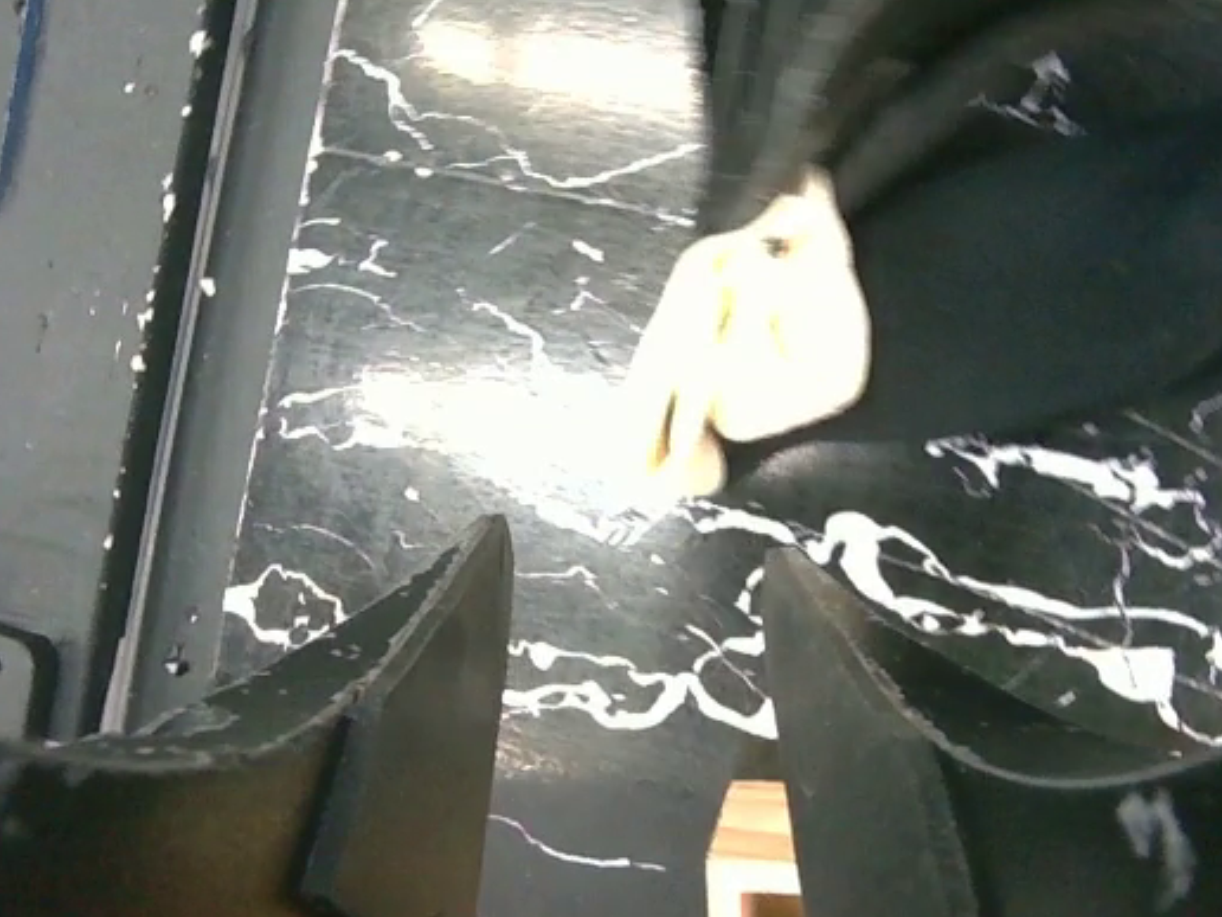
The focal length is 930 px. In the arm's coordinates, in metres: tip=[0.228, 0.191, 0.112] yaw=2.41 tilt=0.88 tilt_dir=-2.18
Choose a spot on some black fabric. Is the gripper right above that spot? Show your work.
Black fabric: pixel (1114, 266)
Going straight down, the gripper lands at: (692, 519)
Offset right in the image ≈ 0.104 m
Offset up in the image ≈ 0.062 m
Image right, in the arm's axes = (cos(yaw), sin(yaw)) = (cos(2.41), sin(2.41)) = (-0.744, 0.668)
Image up, in the arm's axes = (-sin(yaw), cos(yaw)) = (-0.668, -0.744)
Move = offset right × image right + offset up × image up = 0.104 × (-0.744, 0.668) + 0.062 × (-0.668, -0.744) = (-0.119, 0.023) m
New position = tip + move = (0.228, 0.191) + (-0.119, 0.023) = (0.109, 0.214) m
Distance to move = √((-0.119)² + 0.023²) = 0.121 m
Lined up (within 0.02 m)? 0.121 ≥ 0.02, so no
